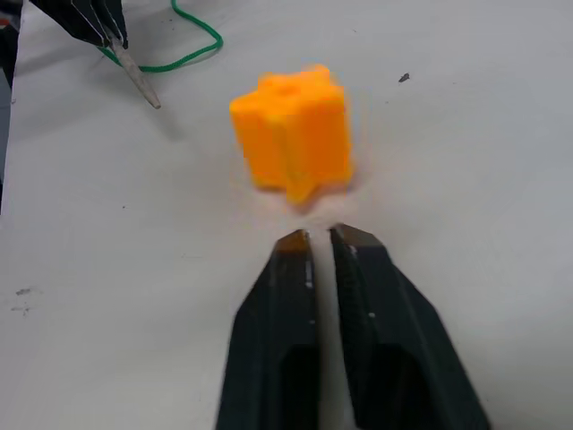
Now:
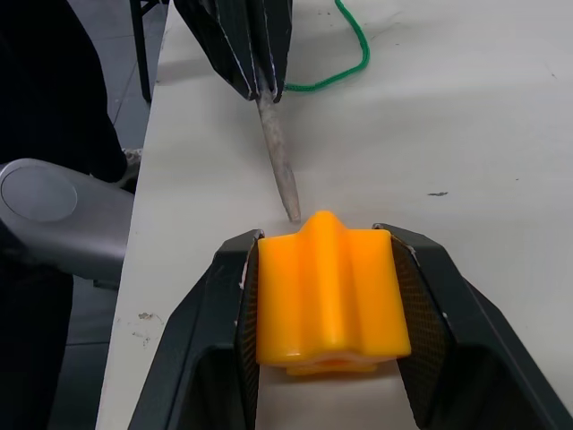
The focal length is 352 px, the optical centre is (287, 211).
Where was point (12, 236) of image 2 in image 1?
out of view
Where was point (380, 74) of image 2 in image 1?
[219, 56]
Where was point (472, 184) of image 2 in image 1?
hidden
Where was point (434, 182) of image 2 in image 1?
hidden
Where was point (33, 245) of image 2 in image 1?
out of view
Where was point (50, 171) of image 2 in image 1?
out of view
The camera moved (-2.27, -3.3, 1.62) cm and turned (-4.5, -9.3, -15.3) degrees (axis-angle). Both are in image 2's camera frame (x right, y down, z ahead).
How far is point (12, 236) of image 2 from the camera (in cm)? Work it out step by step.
In image 1: out of view, so can't triangulate
Estimated depth ~ 26.8 cm
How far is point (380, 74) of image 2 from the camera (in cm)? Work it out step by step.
In image 1: (219, 56)
Lens distortion: small
Without the rotation = (219, 56) rotated by (4.5, 9.3, 15.3) degrees = (323, 18)
Parallax in x = 323 - 380 = -57 px
Pixels from centre = 323 - 287 = 36 px
Depth = (focal length * move right - pixels from centre * move ahead) / parallax = (352 * (-2.27) - 36 * 1.62) / (-57) = (-799.04 - 58.32) / (-57) = -857.36 / (-57) = 15.0 cm
